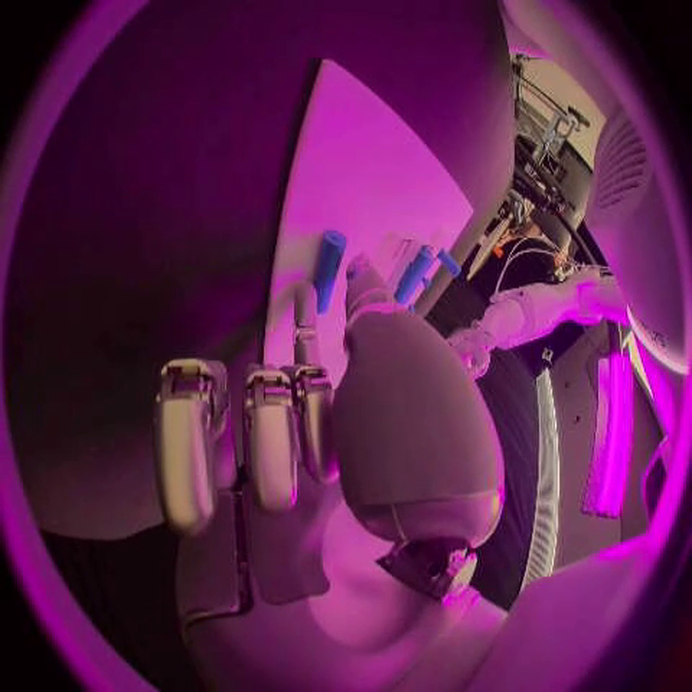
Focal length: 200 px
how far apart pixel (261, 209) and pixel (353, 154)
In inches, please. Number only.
2.2
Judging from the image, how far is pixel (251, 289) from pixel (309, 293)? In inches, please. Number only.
1.5
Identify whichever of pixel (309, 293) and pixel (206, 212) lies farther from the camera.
pixel (309, 293)
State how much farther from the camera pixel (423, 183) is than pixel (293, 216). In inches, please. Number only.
2.0
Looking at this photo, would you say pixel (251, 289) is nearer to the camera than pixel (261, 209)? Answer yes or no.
no
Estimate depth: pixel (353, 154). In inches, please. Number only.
3.5
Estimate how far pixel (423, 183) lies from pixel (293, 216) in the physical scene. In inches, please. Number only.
5.0
